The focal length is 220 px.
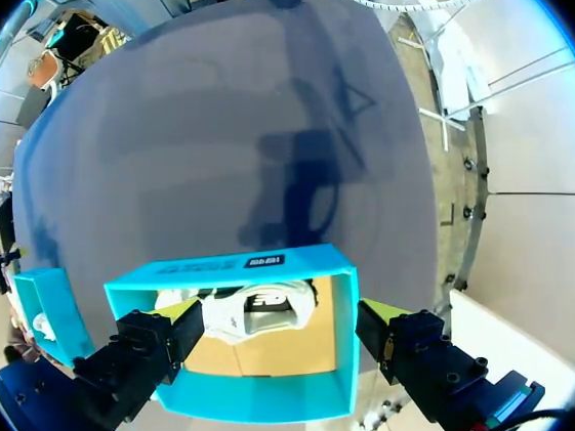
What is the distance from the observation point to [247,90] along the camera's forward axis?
0.359 metres

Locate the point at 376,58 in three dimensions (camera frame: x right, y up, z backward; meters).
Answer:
(0.196, 0.342, -0.352)

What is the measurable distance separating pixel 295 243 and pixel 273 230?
0.146 feet

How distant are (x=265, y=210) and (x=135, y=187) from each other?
0.283m

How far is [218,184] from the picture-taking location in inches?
14.52

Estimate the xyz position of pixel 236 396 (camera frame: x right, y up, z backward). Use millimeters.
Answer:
(-102, -372, -320)

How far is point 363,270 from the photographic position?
377 mm

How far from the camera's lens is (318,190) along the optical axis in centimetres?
36.9

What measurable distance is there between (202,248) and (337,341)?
1.036ft

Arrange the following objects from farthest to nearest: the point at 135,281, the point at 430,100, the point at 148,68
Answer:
1. the point at 430,100
2. the point at 148,68
3. the point at 135,281

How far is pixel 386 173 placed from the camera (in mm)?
366

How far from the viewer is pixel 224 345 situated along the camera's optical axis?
380 mm

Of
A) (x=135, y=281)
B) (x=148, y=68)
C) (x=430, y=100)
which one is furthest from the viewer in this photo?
(x=430, y=100)

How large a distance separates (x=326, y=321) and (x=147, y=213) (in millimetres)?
416

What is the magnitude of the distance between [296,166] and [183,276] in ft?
0.828

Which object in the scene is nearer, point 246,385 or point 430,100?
point 246,385

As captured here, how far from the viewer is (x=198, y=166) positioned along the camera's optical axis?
367mm

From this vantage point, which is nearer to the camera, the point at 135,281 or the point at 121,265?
the point at 135,281

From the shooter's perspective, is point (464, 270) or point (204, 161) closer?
point (204, 161)

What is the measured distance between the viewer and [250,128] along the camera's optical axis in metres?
0.363

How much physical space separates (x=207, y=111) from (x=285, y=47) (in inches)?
8.33

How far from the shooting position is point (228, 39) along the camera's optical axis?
35.0 cm

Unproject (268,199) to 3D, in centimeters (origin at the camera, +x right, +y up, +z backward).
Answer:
(-3.3, 2.8, -37.0)
